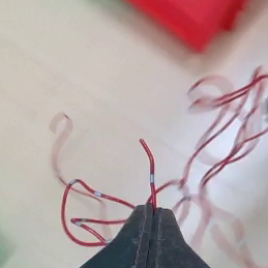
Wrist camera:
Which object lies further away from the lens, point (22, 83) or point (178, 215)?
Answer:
point (22, 83)
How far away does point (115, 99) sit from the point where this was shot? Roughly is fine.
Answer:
0.41 metres
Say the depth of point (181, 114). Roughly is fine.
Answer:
0.39 metres
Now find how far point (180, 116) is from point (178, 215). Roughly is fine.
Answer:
0.10 metres
